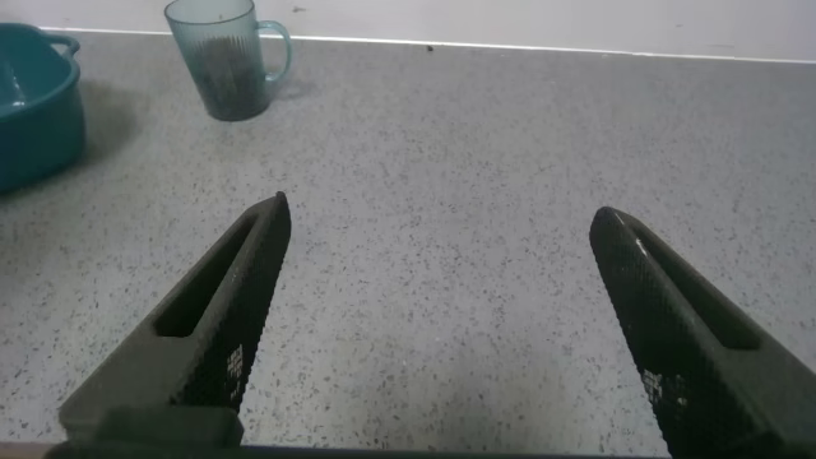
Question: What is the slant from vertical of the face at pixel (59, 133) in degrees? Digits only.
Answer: 19

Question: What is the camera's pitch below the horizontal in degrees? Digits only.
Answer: 47

